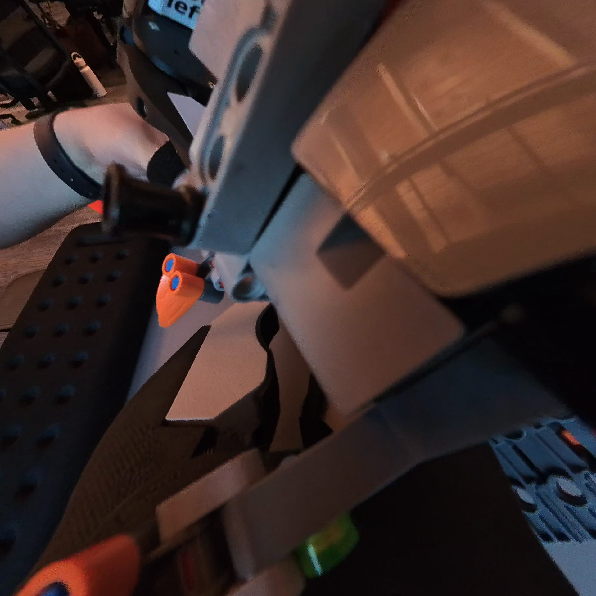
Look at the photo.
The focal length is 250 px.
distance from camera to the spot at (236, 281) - 2.6in
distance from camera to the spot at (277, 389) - 3.3in
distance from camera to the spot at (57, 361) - 6.4in
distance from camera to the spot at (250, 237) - 2.2in
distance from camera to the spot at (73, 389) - 6.0in
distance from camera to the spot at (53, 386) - 6.1in
